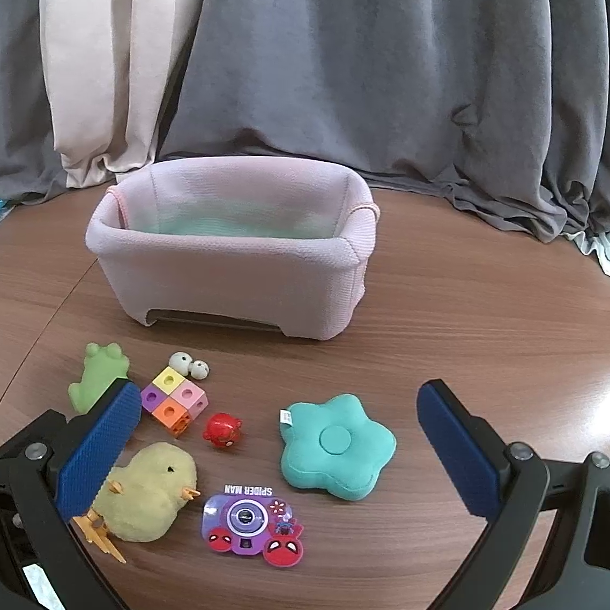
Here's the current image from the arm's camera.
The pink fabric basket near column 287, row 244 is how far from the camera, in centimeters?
20.9
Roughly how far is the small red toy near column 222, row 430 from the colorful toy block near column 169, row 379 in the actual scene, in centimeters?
6.9
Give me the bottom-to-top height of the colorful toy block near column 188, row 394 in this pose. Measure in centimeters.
1.9
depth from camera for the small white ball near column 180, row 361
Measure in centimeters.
24.8
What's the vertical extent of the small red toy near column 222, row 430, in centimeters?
3.2
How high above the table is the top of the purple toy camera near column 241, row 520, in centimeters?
2.3
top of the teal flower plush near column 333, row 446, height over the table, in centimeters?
2.5
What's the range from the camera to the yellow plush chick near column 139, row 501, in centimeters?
13.8
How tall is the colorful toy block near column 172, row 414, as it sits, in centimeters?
1.9
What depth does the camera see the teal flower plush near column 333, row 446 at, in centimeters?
19.0
